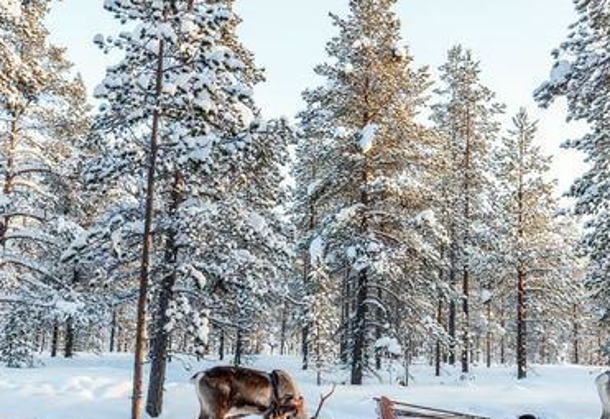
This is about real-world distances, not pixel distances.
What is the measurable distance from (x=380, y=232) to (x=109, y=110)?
45.2 feet

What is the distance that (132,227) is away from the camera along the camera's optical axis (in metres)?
15.3

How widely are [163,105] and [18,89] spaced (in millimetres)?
7435

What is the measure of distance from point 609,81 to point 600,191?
7.74m

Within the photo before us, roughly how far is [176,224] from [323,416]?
6.50 m

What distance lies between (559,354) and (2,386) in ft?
230

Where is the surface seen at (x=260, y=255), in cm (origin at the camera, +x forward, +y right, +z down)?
(1729, -133, 139)

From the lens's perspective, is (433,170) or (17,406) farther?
(433,170)

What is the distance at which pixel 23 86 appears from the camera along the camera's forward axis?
14419mm

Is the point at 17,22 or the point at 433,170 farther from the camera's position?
the point at 433,170

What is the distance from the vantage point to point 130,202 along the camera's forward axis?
54.2 ft

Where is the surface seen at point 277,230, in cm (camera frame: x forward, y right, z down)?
(1892, -91, 71)

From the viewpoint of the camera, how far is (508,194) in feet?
102

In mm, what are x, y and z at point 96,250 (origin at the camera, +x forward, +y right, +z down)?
(15814, -5745, 1142)

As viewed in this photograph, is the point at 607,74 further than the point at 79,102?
No

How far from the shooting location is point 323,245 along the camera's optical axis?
21.6 meters

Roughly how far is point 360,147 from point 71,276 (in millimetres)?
19409

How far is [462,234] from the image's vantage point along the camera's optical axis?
31.8 m

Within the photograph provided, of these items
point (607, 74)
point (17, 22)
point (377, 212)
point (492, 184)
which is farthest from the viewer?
point (492, 184)

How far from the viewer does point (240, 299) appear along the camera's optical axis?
17255 mm

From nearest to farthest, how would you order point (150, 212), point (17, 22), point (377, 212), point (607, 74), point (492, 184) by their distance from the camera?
point (150, 212)
point (607, 74)
point (17, 22)
point (377, 212)
point (492, 184)

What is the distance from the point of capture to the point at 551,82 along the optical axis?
1230 cm

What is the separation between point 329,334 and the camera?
31.9 m
